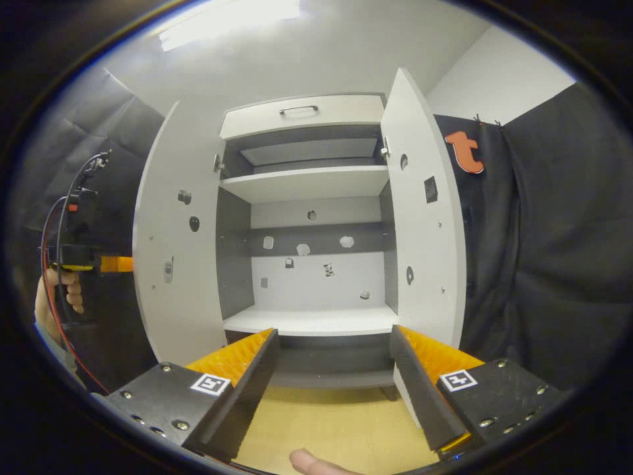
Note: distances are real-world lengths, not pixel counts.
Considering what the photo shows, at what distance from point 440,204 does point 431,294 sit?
15.3 cm

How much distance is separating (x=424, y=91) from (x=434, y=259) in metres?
2.540

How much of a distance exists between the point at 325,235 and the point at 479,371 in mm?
750

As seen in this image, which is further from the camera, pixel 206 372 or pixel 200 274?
pixel 200 274

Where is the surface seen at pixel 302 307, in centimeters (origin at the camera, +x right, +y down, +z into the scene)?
(-5.9, 30.7, 79.1)

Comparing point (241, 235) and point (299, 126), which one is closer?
point (299, 126)

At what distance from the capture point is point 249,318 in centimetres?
58.5

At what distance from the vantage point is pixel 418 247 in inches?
13.25

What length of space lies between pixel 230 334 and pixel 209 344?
0.106 meters

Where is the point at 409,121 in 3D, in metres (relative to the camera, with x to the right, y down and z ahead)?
(0.159, -0.236, 0.300)

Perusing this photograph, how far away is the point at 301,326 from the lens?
530 mm

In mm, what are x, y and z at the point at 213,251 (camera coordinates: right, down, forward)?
(-274, 39, 517)

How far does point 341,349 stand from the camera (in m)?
0.686

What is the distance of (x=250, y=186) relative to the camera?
1.996 ft

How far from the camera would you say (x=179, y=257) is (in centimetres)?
37.8

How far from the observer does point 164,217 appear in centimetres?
33.7

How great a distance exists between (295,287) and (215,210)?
0.446m

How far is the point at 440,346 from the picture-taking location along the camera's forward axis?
101 mm

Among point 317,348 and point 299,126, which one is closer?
point 299,126

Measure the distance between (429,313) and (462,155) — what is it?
38.02 inches

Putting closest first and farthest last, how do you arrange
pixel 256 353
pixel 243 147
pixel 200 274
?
pixel 256 353
pixel 200 274
pixel 243 147

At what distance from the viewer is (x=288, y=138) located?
60.7 cm

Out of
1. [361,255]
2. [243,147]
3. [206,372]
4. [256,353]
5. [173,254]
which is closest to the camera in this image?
[206,372]
